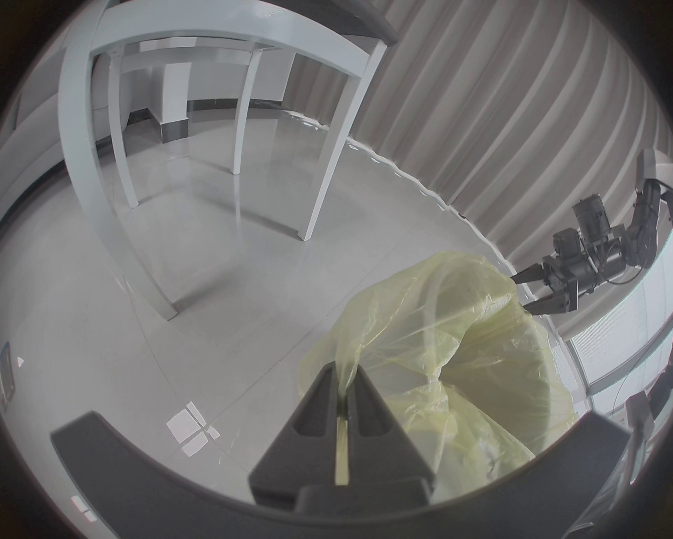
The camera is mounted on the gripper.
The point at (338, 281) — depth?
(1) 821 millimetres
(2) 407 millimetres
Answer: 2
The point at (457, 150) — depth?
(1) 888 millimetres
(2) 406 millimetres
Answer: 1
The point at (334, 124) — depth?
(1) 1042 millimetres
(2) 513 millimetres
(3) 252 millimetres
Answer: 3
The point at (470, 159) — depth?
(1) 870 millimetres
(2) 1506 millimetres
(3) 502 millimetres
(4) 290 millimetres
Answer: 1
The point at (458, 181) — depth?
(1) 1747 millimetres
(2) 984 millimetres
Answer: 2
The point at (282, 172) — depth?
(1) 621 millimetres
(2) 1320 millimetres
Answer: 1
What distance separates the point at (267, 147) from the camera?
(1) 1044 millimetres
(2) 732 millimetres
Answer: 2
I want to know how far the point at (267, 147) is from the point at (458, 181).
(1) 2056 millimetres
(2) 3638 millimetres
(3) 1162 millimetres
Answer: 3
